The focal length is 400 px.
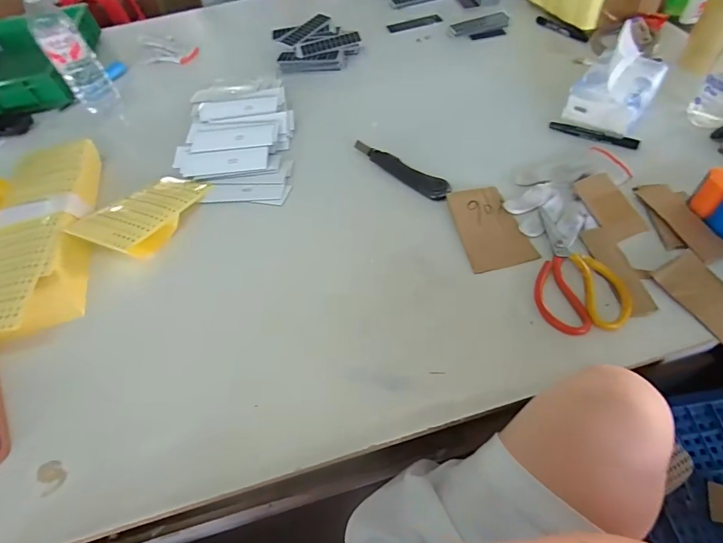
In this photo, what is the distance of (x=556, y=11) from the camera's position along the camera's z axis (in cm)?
80.0

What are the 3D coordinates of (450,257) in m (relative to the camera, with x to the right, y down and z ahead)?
(0.112, -0.018, 0.500)

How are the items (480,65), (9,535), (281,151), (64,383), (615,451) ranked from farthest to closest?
(480,65)
(281,151)
(64,383)
(9,535)
(615,451)

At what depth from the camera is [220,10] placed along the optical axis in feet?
3.382

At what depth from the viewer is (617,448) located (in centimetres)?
32.2

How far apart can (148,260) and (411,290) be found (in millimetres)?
367

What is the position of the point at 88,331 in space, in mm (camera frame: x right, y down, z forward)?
(-342, 75, 527)

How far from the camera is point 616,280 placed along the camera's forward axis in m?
0.450

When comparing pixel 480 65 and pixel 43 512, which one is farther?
pixel 480 65

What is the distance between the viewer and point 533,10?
2.763 ft

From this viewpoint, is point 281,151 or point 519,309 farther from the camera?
point 281,151

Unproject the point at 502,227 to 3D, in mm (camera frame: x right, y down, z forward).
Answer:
(187, -58, 525)

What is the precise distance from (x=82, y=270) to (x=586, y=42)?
3.089 ft

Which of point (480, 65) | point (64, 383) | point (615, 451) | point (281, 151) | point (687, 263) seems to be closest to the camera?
point (615, 451)

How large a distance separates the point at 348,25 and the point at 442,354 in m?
0.796

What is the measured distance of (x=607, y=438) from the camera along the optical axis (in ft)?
1.063

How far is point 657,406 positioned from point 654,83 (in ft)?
1.647

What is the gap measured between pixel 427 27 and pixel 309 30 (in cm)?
25.5

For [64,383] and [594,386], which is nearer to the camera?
[594,386]

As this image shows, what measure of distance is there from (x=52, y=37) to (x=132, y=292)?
0.503 m

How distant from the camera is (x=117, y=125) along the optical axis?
0.802m

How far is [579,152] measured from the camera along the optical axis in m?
0.584

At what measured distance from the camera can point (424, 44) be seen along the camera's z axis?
832mm
